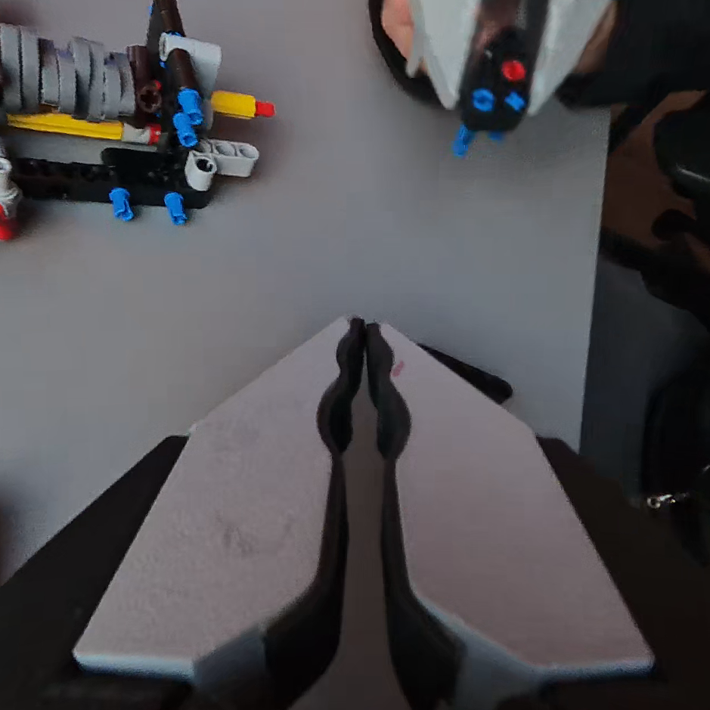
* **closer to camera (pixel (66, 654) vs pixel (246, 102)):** pixel (66, 654)
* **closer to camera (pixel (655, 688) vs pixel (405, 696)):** pixel (655, 688)
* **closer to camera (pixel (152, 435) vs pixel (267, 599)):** pixel (267, 599)
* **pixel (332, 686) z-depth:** 14.7 cm
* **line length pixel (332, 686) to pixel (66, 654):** 10.0 cm
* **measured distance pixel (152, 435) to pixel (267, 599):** 10.2 cm
